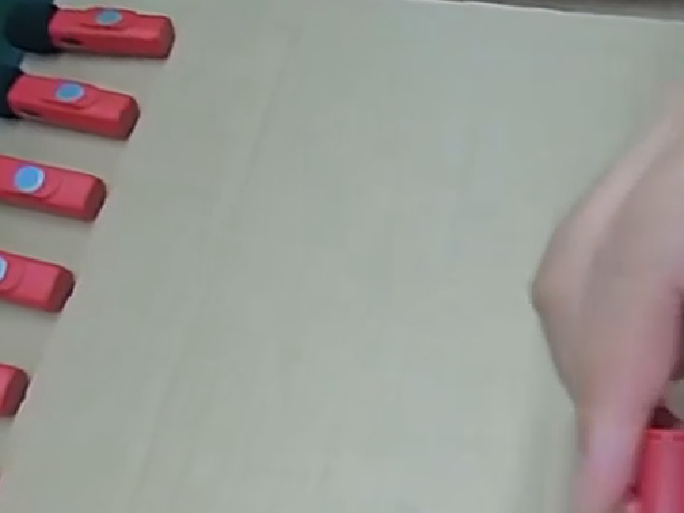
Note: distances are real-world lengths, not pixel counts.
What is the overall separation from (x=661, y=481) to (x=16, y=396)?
229 mm

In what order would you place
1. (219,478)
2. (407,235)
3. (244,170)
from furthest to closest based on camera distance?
(244,170), (407,235), (219,478)

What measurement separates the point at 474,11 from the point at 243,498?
0.672ft

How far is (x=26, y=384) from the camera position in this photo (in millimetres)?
319

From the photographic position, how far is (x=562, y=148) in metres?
0.32

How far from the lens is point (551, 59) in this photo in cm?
34.2

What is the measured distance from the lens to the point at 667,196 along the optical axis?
152mm

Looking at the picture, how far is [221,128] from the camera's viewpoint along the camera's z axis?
36.9 centimetres

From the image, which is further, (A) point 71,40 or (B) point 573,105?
(A) point 71,40

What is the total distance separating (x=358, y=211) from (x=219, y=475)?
104mm

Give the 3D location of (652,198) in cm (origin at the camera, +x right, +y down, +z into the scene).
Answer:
(5.4, -1.0, 15.5)

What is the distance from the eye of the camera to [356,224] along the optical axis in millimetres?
334

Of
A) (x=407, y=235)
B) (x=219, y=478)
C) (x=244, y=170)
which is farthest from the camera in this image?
(x=244, y=170)

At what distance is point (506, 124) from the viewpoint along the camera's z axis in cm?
33.6

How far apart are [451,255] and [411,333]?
33 mm

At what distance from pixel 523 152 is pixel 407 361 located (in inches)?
3.59

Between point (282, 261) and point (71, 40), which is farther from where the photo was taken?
point (71, 40)

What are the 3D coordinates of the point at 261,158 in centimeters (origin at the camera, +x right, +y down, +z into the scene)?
(-3.0, -3.8, 36.0)

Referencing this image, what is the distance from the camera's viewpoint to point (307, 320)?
315 millimetres

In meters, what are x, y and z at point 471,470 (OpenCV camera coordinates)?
(0.039, 0.065, 0.277)

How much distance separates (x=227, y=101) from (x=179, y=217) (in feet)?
0.18

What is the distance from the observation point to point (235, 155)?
36.2cm
